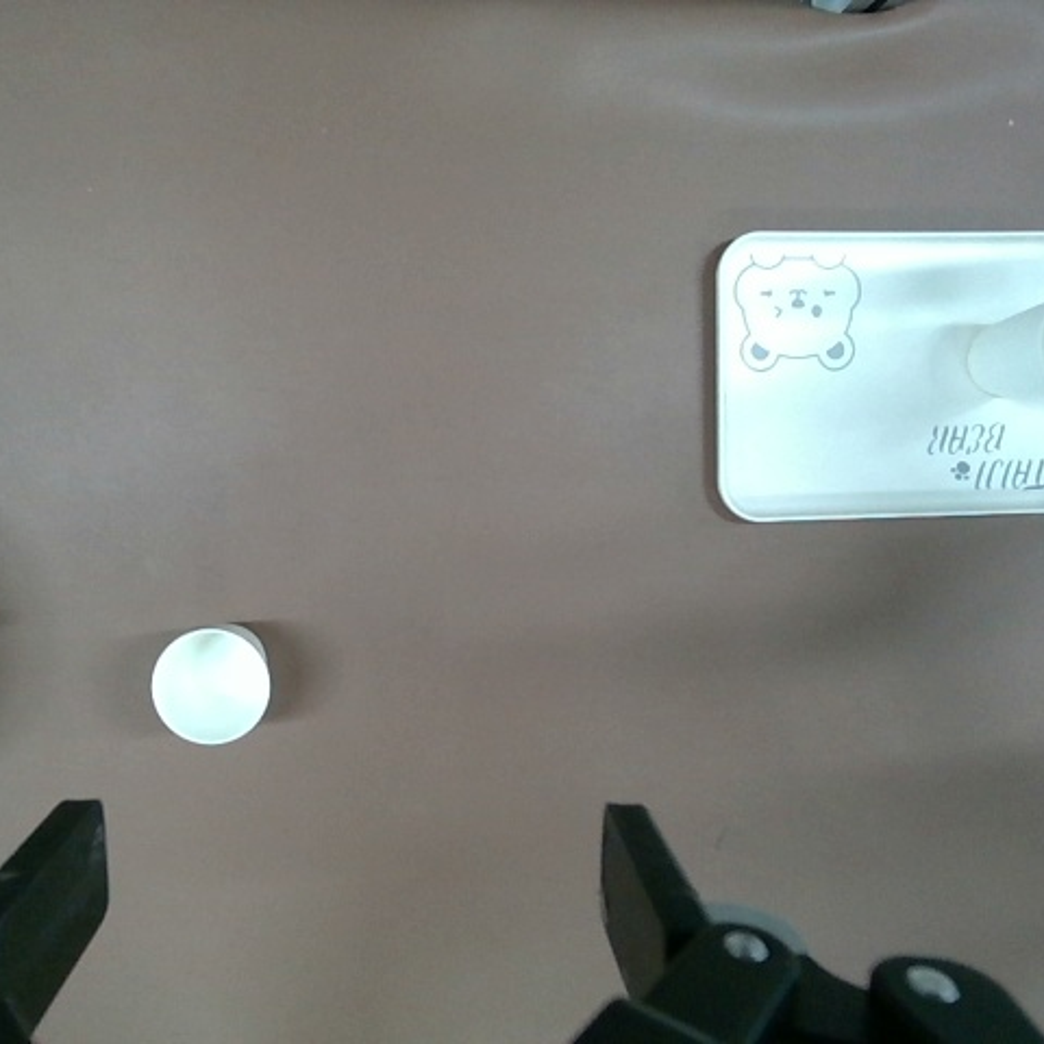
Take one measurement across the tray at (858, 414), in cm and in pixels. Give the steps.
Real size ≈ 22.2 cm
Edge pixels: (903, 233), (903, 516)
Apparent size = 516 − 233 = 283 px
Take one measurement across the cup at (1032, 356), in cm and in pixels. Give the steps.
Real size ≈ 6.6 cm
Edge pixels: (1032, 307), (1032, 399)
Apparent size = 399 − 307 = 92 px
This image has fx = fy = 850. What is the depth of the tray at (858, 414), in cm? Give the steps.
Distance = focal length × real size / apparent size = 850 × 22.2 / 283 = 66.7 cm
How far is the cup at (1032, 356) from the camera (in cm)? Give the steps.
Distance = focal length × real size / apparent size = 850 × 6.6 / 92 = 61.0 cm
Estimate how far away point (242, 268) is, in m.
0.620
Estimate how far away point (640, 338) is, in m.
0.646
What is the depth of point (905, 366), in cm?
66.2
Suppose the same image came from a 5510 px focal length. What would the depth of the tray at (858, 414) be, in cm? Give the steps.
Distance = focal length × real size / apparent size = 5510 × 22.2 / 283 = 432.2 cm
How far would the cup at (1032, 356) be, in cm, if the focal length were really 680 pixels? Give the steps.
Distance = focal length × real size / apparent size = 680 × 6.6 / 92 = 48.8 cm
